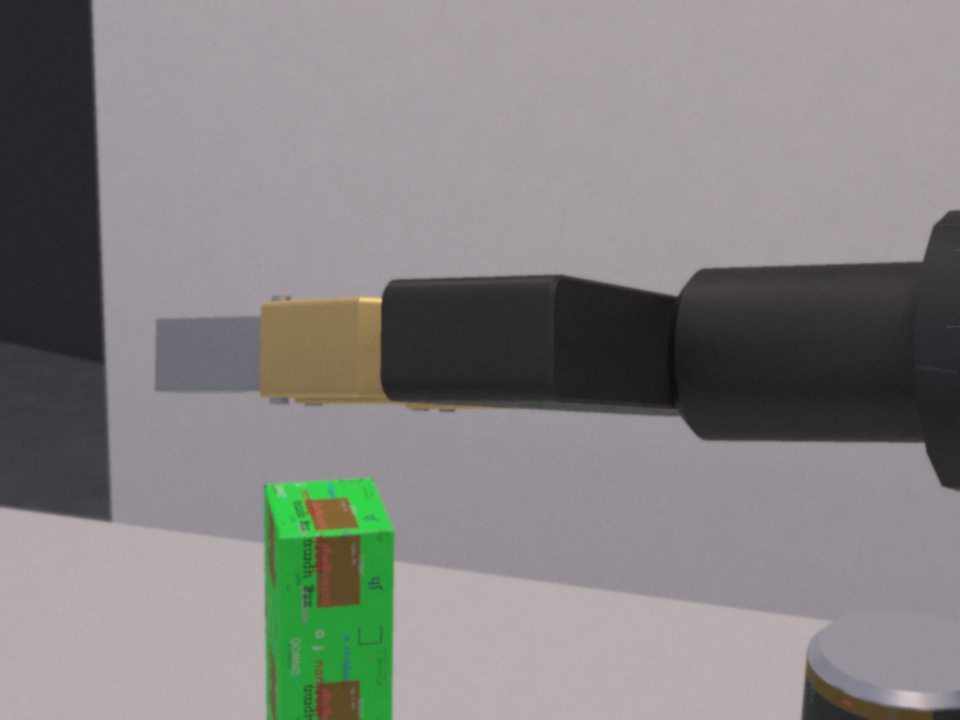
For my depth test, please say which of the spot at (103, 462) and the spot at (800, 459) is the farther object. spot at (103, 462)
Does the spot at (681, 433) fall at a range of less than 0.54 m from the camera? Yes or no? No
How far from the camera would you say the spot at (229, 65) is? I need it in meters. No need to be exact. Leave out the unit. 1.2
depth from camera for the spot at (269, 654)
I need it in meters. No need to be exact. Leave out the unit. 0.8
